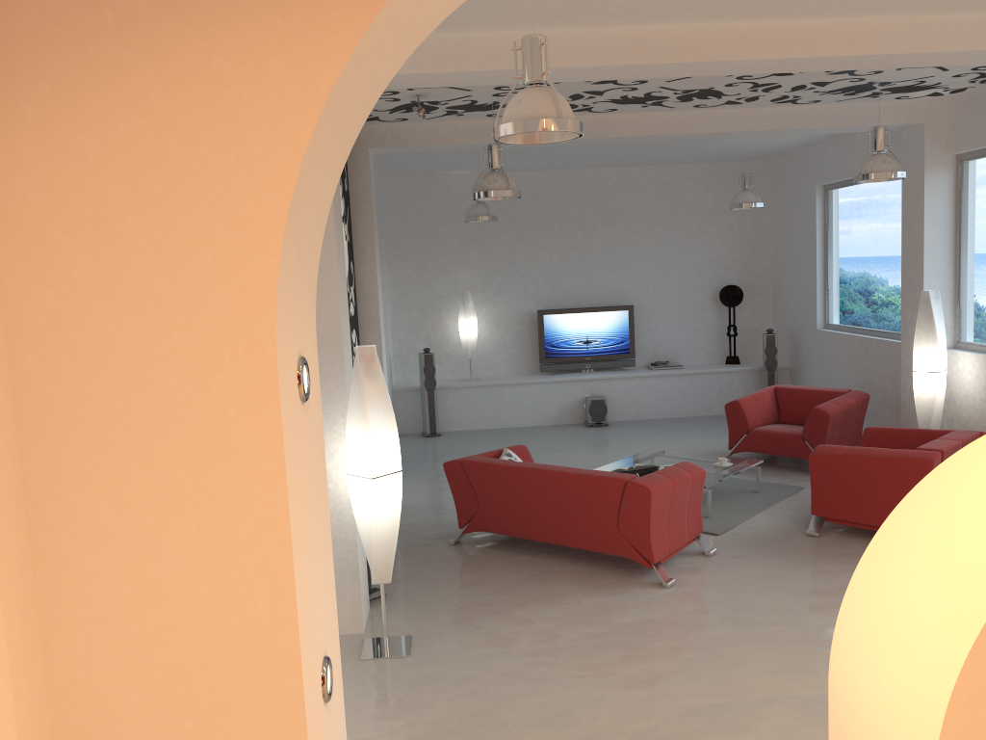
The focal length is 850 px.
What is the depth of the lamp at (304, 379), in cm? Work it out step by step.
Endpoints: (303, 356), (303, 402)
Actual span ≈ 10.2 cm
Span in pixels = 402 − 356 = 46 px
Distance = focal length × actual span / span in pixels = 850 × 10.2 / 46 = 188.5 cm
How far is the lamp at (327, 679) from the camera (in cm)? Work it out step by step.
Endpoints: (326, 655), (326, 702)
Actual span ≈ 10.9 cm
Span in pixels = 702 − 655 = 47 px
Distance = focal length × actual span / span in pixels = 850 × 10.9 / 47 = 197.1 cm
